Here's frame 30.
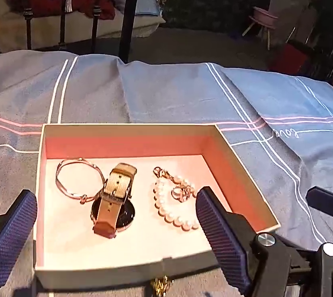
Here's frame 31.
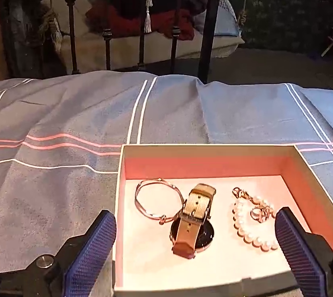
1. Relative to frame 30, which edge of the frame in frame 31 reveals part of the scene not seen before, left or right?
left
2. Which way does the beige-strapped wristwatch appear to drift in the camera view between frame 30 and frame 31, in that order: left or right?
right
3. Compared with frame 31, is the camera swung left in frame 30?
no
